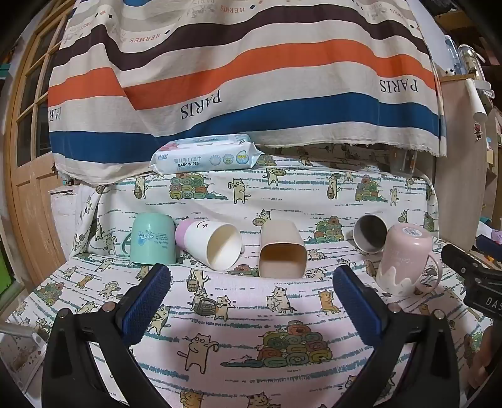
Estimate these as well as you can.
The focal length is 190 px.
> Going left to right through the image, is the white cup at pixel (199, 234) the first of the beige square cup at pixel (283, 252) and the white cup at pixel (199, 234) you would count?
yes
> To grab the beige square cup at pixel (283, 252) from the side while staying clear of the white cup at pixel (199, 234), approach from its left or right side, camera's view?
right
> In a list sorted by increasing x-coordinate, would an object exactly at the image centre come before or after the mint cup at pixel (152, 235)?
after
